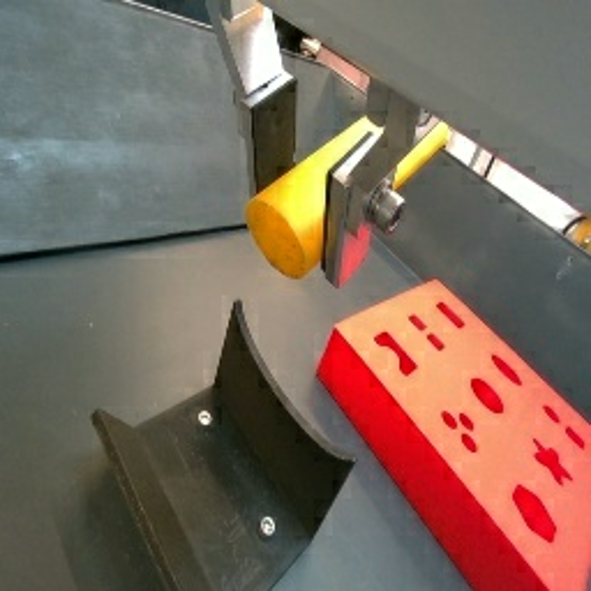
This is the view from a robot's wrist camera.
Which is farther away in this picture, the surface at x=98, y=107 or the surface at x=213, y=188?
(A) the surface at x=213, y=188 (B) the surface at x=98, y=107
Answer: A
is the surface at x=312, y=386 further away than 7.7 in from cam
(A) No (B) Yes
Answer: B
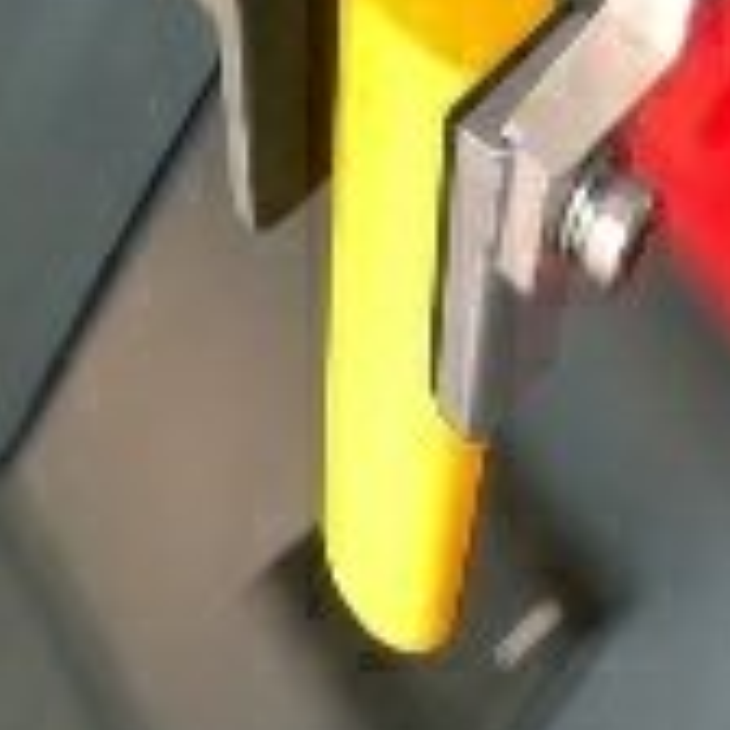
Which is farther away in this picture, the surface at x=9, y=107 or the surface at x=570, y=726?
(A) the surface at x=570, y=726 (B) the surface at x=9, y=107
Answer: B
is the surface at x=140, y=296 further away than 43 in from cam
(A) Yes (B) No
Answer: B
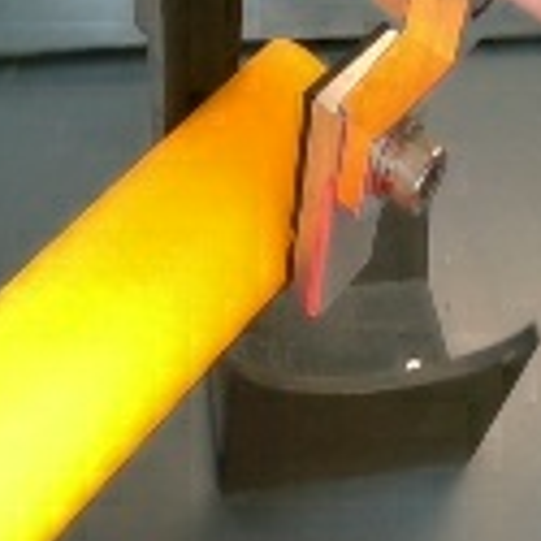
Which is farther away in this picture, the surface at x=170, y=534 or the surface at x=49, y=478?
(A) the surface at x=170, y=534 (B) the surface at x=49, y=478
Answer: A
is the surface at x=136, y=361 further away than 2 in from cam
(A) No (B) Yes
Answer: B
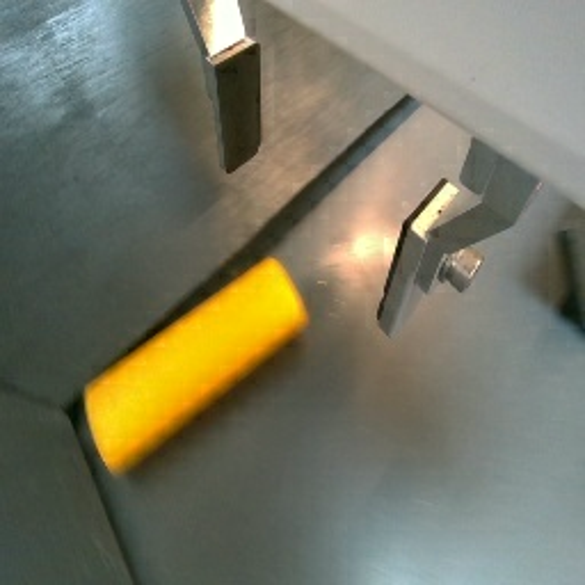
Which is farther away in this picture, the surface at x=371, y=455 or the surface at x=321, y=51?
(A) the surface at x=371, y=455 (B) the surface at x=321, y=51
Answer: B
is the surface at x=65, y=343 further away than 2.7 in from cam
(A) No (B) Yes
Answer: B
